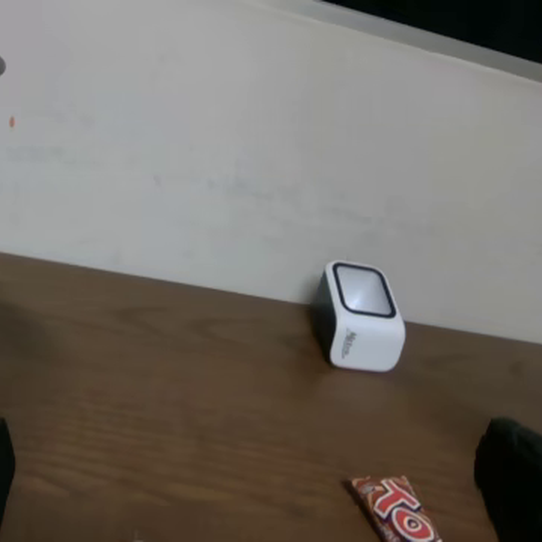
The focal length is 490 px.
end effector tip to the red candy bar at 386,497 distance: 33.8 centimetres
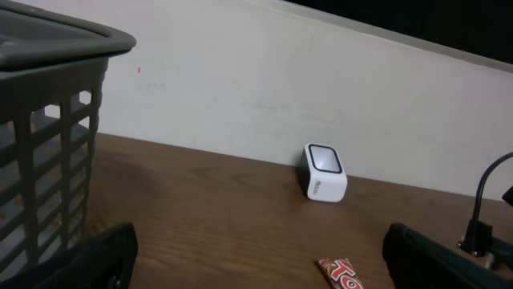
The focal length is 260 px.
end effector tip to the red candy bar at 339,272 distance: 33.8 centimetres
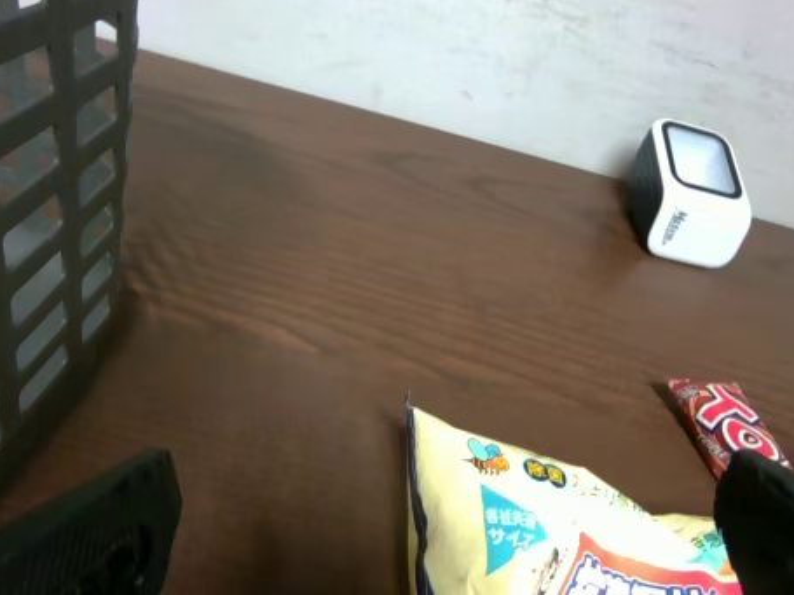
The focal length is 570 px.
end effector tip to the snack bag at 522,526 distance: 12.0 centimetres
